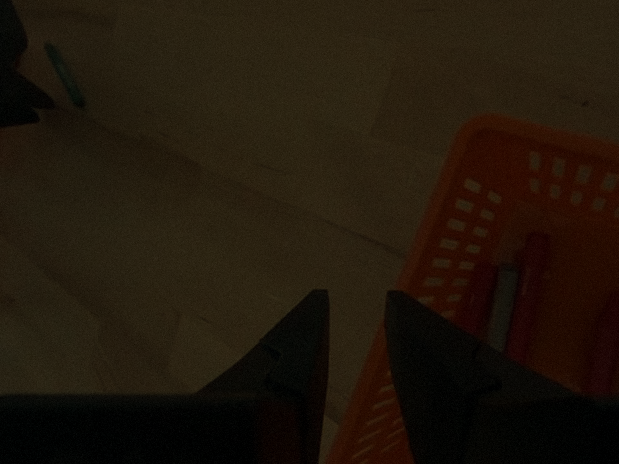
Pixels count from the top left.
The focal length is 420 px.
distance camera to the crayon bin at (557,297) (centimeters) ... 15.5
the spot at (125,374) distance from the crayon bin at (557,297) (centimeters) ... 27.8
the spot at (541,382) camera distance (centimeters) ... 6.0
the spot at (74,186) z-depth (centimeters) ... 34.7
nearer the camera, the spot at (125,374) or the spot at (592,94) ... spot at (592,94)
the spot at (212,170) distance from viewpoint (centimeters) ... 26.1
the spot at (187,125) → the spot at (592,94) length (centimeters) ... 22.4
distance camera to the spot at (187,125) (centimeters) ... 27.6
